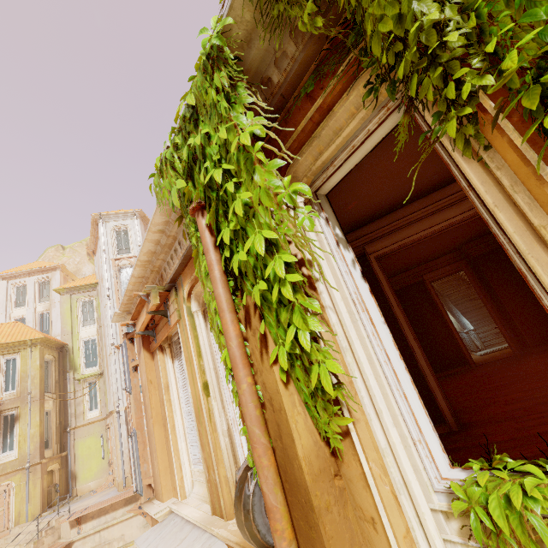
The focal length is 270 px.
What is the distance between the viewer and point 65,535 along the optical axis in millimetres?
14469

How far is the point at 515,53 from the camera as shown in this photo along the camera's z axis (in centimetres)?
117

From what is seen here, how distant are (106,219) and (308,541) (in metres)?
27.7

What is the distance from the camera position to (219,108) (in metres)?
2.50

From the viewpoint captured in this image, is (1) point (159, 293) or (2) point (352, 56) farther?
(1) point (159, 293)

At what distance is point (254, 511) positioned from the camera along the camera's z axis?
210 cm

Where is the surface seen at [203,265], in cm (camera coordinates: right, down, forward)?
(-74, -9, 288)

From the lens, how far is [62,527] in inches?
579

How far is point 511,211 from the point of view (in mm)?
1451

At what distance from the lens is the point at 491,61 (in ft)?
4.58

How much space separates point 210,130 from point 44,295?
1489 inches

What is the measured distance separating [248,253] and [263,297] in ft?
1.41

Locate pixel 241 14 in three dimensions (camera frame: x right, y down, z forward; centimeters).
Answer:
(-27, -215, 227)

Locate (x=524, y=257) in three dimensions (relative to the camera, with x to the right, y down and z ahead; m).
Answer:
(1.38, -0.09, 1.51)

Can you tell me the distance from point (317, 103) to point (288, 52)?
0.51 m

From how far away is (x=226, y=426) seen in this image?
13.8 feet

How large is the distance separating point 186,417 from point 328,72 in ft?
21.1

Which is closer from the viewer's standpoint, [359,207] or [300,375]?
[300,375]

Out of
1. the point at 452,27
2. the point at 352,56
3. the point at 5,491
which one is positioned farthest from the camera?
the point at 5,491

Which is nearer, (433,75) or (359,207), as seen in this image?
(433,75)

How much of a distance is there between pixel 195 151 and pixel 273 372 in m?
2.34

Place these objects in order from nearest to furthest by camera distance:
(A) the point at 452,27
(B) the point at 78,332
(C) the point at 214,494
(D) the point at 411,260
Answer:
(A) the point at 452,27 → (C) the point at 214,494 → (D) the point at 411,260 → (B) the point at 78,332

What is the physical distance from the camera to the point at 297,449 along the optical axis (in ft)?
6.99
